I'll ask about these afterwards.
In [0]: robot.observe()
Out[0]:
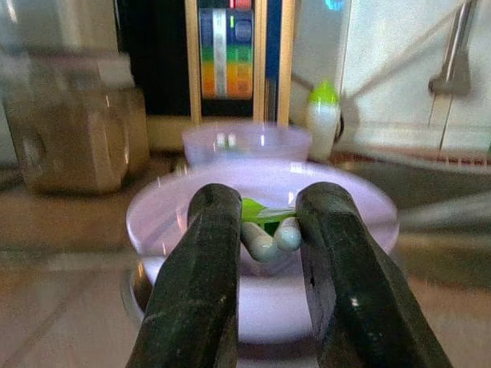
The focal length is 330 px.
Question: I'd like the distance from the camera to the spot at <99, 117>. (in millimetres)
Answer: 320 mm.

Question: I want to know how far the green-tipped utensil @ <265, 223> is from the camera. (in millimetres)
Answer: 98 mm.

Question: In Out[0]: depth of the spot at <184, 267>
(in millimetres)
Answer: 62 mm.

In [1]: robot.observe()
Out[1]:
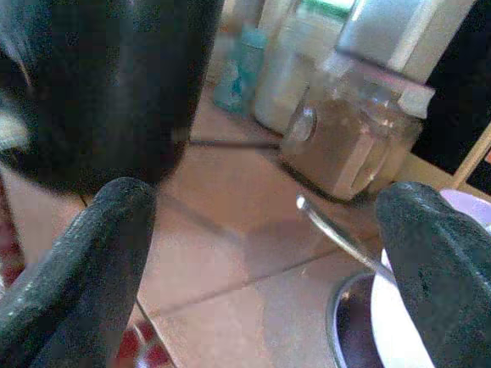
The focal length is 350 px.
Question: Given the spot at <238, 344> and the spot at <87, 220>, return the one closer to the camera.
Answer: The spot at <87, 220>.

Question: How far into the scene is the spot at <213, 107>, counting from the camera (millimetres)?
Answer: 534 mm.

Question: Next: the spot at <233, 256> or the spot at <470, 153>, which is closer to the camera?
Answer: The spot at <233, 256>.

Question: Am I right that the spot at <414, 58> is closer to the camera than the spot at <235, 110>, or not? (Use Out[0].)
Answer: No.

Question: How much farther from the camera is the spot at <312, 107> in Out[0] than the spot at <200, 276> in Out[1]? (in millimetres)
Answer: 258 mm.

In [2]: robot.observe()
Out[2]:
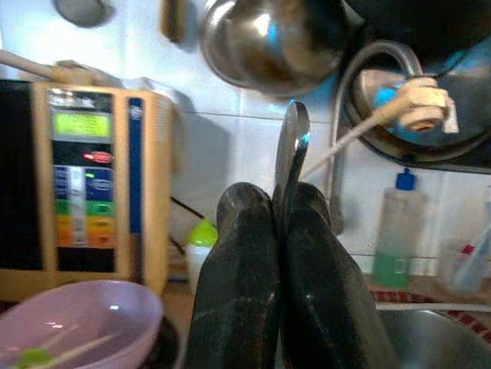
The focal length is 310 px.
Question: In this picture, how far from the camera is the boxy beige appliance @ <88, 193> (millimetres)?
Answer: 376 mm.

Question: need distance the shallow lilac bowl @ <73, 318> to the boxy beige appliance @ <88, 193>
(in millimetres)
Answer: 140 mm.

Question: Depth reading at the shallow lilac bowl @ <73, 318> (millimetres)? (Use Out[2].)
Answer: 330 mm.

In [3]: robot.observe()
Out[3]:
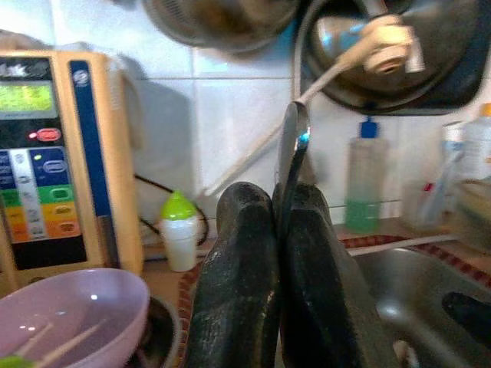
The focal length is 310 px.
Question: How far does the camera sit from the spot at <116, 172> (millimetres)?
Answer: 336 mm.

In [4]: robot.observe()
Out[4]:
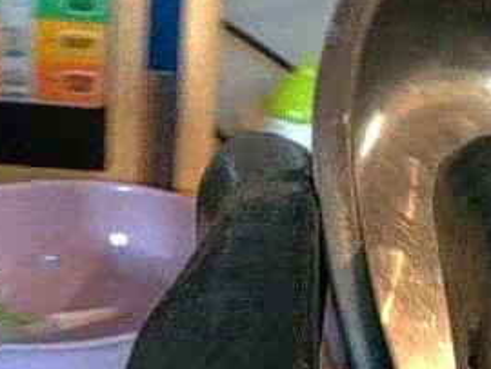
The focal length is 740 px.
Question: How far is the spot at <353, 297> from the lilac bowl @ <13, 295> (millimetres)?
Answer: 249 mm.

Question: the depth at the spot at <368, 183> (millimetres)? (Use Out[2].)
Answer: 569 mm.

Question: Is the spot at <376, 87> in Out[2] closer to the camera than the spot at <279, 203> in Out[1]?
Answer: No.

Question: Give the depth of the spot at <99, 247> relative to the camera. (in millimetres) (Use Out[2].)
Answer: 387 mm.

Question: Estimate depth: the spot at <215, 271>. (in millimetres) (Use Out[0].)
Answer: 61 mm.

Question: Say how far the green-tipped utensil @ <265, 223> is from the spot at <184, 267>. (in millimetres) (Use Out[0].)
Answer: 40 mm.

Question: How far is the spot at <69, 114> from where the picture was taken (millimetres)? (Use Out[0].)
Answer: 314 mm.

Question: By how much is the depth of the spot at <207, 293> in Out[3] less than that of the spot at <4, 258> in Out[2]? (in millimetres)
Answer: 325 mm.

